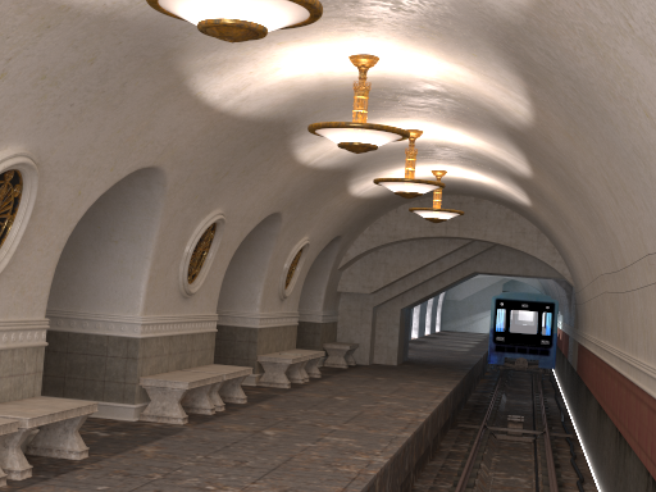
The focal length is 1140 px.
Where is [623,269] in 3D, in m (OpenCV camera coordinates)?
(3.15, 0.25, 12.21)

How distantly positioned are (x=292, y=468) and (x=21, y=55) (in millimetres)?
4771

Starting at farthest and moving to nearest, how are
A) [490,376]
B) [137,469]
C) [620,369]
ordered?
[490,376], [620,369], [137,469]

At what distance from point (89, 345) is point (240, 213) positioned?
3366 millimetres

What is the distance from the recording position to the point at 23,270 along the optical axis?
33.0ft

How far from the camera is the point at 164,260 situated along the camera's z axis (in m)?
13.8

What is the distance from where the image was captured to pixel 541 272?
89.7 feet

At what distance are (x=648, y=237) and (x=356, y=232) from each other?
52.7 ft

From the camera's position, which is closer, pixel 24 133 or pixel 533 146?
pixel 24 133

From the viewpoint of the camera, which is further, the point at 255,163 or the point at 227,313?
the point at 227,313

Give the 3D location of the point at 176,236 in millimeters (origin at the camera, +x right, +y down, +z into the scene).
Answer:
(-1858, -119, 13852)

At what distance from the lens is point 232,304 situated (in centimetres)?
1934

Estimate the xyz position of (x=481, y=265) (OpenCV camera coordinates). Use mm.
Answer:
(3699, 476, 27608)

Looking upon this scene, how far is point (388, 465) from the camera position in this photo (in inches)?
465

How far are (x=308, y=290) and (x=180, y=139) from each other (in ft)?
44.6

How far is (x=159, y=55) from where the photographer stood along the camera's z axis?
31.3 ft

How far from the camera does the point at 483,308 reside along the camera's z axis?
6271 centimetres

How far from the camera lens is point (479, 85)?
437 inches

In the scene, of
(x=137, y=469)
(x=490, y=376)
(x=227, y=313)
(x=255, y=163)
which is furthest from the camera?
(x=490, y=376)

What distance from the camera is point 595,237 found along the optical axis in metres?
14.2

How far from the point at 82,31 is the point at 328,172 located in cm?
976

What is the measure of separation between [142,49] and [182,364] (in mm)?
6688

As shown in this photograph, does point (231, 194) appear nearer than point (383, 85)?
No
